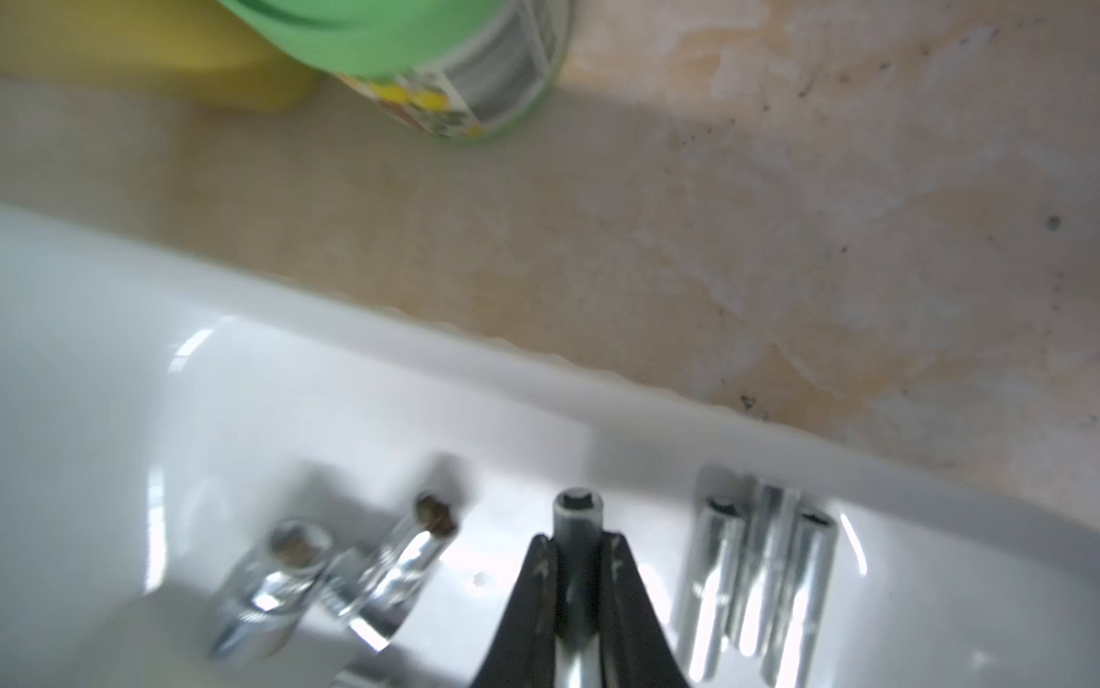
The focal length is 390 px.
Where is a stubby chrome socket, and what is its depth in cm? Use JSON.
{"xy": [261, 600], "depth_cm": 11.2}
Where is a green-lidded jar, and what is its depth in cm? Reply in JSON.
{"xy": [456, 65], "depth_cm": 7.4}
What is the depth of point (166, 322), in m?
0.12
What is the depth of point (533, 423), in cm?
11.3
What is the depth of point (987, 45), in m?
0.10
